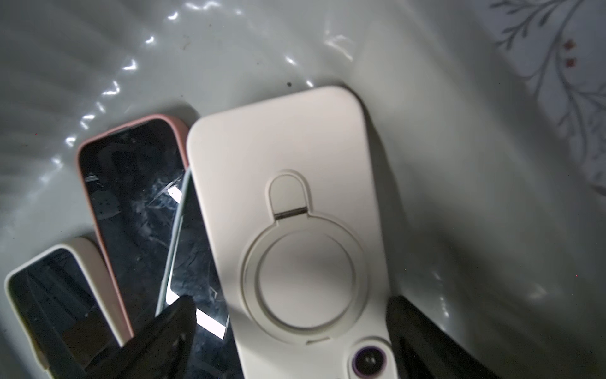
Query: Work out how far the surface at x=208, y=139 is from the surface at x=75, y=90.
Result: Roughly 3.7 in.
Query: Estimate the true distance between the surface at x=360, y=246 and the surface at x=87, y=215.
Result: It's about 6.6 in.
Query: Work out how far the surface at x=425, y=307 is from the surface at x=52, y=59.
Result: approx 8.4 in
